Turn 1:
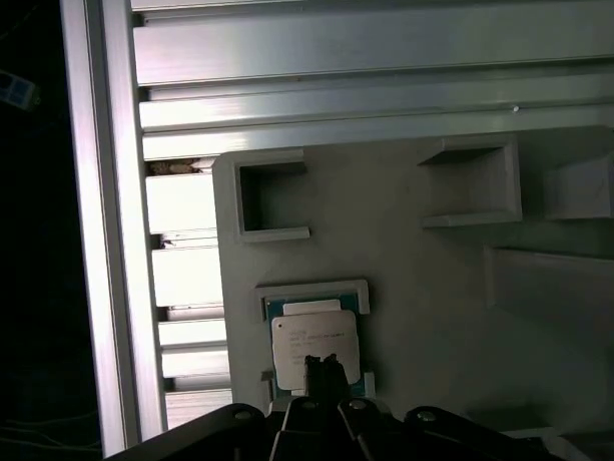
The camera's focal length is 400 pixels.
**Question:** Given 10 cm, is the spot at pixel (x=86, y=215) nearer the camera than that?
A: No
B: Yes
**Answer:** A

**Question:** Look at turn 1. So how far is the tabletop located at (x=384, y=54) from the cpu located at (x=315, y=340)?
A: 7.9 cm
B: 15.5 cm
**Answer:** B

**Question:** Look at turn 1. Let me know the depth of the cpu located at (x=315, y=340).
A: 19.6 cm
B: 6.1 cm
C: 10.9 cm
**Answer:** A

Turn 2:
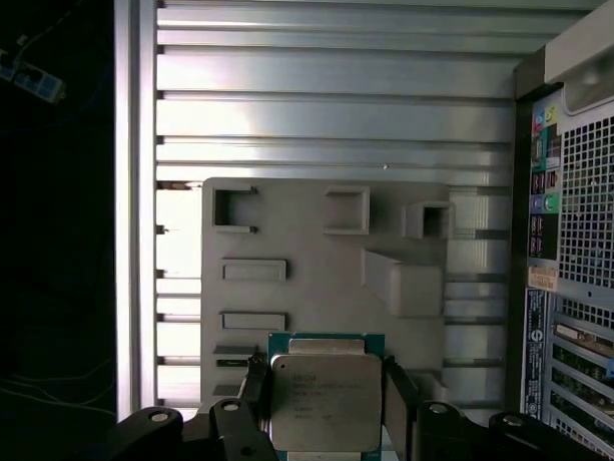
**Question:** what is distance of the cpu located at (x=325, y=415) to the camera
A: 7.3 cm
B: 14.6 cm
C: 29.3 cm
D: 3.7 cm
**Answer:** B

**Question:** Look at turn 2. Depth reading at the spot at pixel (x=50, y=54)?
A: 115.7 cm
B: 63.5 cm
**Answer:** A

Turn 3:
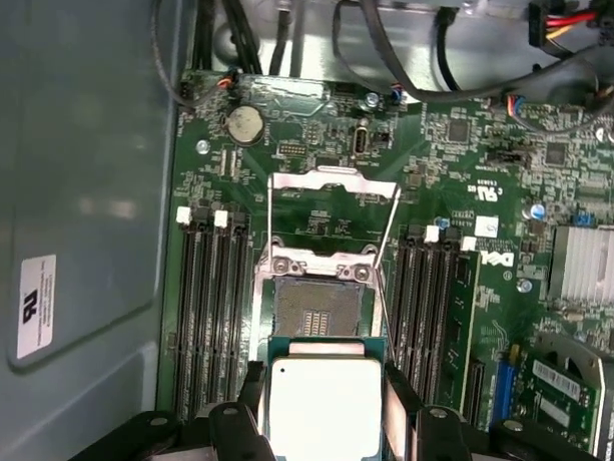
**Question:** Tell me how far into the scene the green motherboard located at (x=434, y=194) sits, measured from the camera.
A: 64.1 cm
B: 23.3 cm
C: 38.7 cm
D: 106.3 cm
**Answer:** B

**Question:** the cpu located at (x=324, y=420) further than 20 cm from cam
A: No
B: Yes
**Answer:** A

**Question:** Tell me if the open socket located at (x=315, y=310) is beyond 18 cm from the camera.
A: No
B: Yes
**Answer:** B

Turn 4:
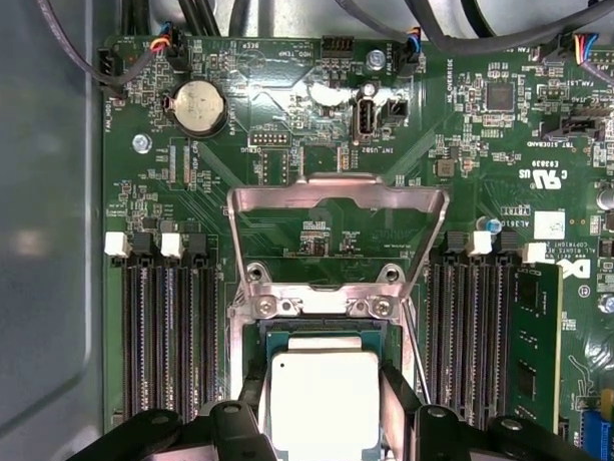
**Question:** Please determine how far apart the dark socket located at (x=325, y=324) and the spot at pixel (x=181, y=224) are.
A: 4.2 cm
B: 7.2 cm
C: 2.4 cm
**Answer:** B

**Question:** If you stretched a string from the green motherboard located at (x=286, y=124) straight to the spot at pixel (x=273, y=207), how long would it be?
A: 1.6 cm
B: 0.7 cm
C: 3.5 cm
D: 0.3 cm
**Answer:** C

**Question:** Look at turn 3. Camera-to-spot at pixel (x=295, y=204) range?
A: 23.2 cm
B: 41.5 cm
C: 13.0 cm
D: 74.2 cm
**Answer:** A

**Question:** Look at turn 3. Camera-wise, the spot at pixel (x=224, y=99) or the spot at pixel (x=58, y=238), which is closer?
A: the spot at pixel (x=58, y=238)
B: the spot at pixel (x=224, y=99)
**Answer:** A

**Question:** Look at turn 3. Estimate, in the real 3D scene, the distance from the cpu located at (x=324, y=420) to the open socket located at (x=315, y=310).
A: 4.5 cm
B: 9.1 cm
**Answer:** B

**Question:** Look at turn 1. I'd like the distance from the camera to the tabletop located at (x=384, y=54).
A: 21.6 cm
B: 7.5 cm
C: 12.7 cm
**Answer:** A

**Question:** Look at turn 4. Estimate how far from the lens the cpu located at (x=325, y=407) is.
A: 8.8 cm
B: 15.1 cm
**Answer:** B

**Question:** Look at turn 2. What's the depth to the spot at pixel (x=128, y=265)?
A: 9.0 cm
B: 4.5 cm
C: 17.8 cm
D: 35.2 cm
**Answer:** D

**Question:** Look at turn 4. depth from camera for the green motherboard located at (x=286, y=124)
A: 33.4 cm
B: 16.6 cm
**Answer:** B

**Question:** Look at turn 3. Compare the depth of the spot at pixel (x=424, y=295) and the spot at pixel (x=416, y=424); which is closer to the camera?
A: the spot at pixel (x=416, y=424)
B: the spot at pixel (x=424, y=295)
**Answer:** A

